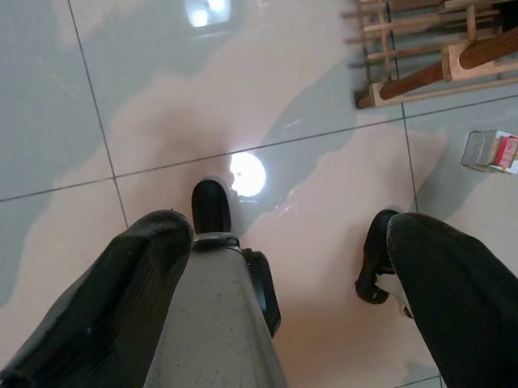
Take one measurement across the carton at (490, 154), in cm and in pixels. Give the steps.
Physical size ≈ 8.1 cm
Edges: (489, 170), (492, 129)
Apparent size = √((492 - 489)² + (170 - 129)²) = 41 px
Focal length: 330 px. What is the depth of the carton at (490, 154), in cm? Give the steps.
Distance = focal length · physical size / apparent size = 330 · 8.1 / 41 = 65.2 cm
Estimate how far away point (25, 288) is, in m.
0.650
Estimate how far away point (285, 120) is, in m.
0.654
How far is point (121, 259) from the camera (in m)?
0.067
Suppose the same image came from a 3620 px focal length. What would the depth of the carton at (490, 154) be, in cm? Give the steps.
Distance = focal length · physical size / apparent size = 3620 · 8.1 / 41 = 715.2 cm
